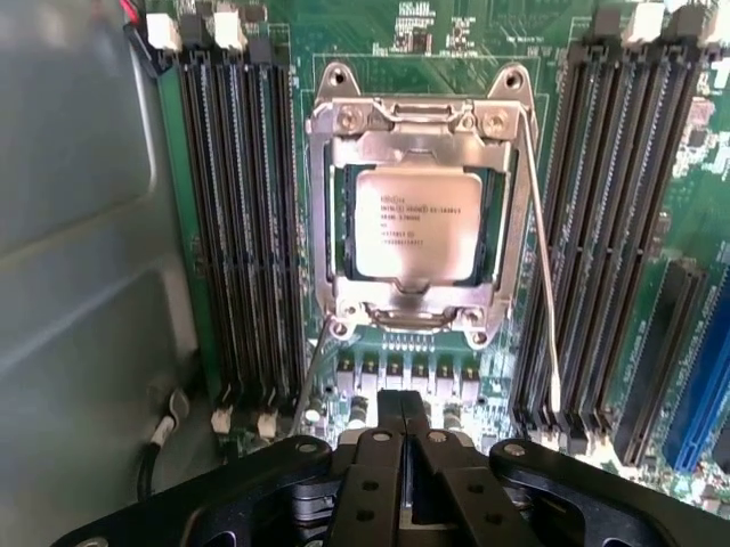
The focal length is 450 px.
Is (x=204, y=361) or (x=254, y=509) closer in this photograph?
(x=254, y=509)

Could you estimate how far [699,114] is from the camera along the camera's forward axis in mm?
139

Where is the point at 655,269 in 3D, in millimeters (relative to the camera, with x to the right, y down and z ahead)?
(105, -3, 161)

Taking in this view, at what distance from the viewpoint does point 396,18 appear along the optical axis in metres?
0.138

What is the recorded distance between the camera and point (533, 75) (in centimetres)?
14.0

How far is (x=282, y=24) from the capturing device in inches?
5.59

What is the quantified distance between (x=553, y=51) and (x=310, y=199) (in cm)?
9.2

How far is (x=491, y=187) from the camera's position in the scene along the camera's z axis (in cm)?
15.0

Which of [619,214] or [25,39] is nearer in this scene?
[25,39]

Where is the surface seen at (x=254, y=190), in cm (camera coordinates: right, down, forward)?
(-4.0, -3.2, 16.3)

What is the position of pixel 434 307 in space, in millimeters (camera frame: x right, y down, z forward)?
(26, 11, 168)

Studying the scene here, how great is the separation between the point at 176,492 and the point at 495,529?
5.8 cm

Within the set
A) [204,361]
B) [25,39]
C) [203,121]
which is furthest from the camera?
[204,361]

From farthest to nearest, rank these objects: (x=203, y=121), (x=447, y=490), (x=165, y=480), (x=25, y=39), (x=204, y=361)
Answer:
(x=204, y=361) > (x=165, y=480) > (x=203, y=121) > (x=25, y=39) > (x=447, y=490)

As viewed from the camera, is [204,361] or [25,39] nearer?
[25,39]

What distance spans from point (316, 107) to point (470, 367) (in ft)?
0.384

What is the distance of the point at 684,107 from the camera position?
0.136m

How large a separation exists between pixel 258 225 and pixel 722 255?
16.7 centimetres

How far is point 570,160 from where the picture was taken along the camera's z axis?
146 millimetres

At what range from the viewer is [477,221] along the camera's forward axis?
15.3 cm

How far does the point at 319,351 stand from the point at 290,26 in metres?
0.116

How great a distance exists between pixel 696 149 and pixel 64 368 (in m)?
0.204

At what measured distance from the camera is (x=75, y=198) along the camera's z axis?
0.407 feet
